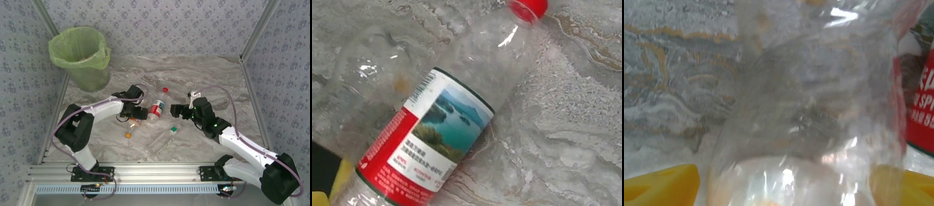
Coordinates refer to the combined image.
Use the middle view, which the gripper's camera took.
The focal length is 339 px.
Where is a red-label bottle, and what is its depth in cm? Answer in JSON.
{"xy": [440, 133], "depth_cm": 23.0}
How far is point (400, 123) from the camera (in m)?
0.23
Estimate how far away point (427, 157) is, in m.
0.23
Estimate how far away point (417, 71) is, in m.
0.34
